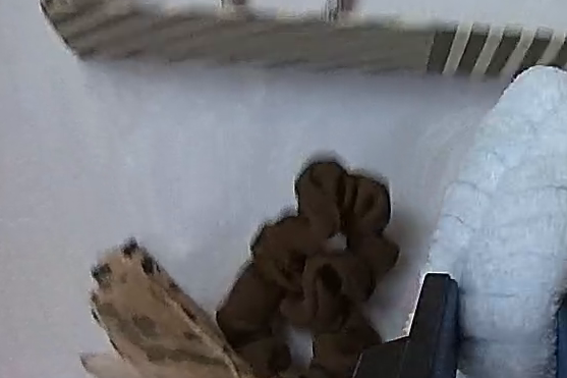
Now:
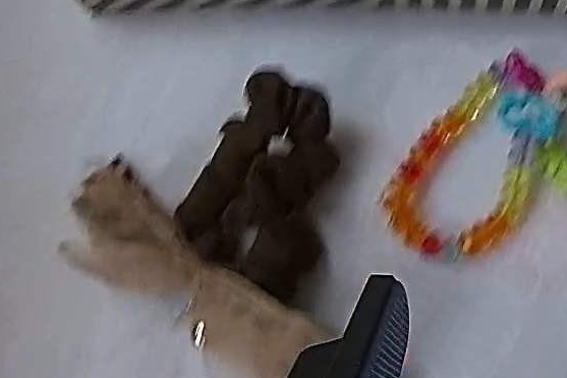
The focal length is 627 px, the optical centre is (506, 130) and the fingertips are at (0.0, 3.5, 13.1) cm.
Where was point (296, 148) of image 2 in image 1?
[353, 243]
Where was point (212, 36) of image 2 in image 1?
[230, 96]
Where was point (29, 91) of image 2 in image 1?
[10, 140]
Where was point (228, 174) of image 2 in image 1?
[277, 275]
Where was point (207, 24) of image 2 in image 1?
[224, 82]
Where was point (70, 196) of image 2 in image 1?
[83, 290]
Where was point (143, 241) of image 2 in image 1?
[189, 359]
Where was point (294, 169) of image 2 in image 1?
[358, 271]
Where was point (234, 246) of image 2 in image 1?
[286, 351]
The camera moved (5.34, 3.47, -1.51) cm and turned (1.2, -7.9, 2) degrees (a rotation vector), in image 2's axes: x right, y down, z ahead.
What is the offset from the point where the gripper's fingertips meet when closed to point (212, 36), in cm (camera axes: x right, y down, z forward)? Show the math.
Same point in image 1: (230, 96)
Lens distortion: too large to triangulate
Estimated depth: about 24.2 cm
Right of the camera: about -12.4 cm
Down from the camera: about -4.0 cm
Offset = (right, down, depth) - fingertips = (-12.4, -4.0, 24.2) - (0.0, 3.5, 13.1) = (-12.4, -7.5, 11.1) cm
Between the fingers? no
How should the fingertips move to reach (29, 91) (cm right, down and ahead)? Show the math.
Same point in image 1: (10, 140)
Lens distortion: too large to triangulate
Estimated depth: about 22.3 cm
Right of the camera: about -21.7 cm
Down from the camera: about -1.8 cm
Offset = (right, down, depth) - fingertips = (-21.7, -1.8, 22.3) - (0.0, 3.5, 13.1) = (-21.7, -5.3, 9.2) cm
Between the fingers? no
